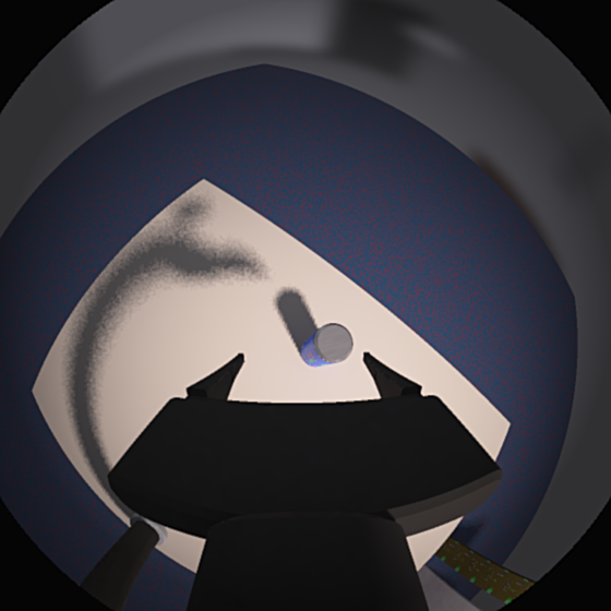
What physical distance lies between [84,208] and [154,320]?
226.3 cm

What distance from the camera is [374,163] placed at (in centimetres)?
189.2

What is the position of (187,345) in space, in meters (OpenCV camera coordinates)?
(-0.220, 0.074, 0.373)

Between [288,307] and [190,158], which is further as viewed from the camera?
[190,158]

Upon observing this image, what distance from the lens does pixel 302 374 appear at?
15.42 inches

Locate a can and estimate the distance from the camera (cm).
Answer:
(327, 346), 27.8 cm

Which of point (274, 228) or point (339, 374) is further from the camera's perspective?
point (274, 228)

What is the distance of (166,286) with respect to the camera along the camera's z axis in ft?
1.31

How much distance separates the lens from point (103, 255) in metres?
1.18

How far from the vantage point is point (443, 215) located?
1825mm

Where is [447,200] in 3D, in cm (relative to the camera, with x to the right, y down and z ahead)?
(157.4, -116.4, 194.1)

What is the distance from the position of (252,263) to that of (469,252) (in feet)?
7.17

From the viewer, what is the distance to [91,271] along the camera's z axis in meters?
1.13

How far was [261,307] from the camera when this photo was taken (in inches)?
16.46

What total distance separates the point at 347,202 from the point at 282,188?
52.6 cm

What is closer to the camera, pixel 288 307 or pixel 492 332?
pixel 288 307

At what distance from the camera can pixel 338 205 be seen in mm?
1600

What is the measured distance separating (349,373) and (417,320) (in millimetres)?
1209
